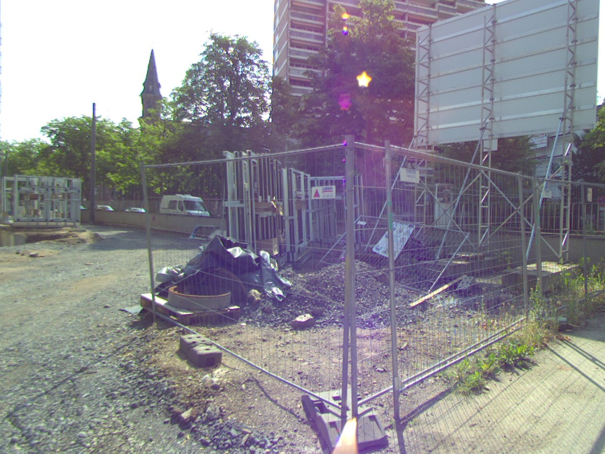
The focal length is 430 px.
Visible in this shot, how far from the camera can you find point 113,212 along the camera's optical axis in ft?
110

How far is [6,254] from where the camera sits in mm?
13881

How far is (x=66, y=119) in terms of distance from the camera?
52258mm

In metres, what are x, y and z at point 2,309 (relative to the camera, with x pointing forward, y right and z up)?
(6.78, -4.39, -1.17)

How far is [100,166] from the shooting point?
41.4 meters

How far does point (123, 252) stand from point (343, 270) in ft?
32.2

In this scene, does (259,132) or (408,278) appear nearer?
(408,278)

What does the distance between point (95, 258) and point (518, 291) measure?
11.4 metres

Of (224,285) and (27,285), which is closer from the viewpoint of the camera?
(224,285)

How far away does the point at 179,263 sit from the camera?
643 centimetres

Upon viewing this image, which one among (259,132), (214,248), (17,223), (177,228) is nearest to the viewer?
(214,248)

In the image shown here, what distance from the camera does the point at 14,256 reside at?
1390 centimetres

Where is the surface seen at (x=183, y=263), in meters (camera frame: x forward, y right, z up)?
(6.41, -1.71, -0.50)

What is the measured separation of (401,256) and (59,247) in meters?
12.8

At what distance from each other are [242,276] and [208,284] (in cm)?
57

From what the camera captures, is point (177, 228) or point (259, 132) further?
point (259, 132)

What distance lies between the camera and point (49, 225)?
22.0 metres

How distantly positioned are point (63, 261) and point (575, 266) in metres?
12.9

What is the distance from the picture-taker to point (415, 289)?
28.9 feet

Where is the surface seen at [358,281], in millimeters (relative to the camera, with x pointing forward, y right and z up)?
(7266, 974, -896)

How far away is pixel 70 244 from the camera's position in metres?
17.0

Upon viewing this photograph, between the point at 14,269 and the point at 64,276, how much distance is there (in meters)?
1.92

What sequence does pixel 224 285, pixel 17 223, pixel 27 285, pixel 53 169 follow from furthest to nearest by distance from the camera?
1. pixel 53 169
2. pixel 17 223
3. pixel 27 285
4. pixel 224 285
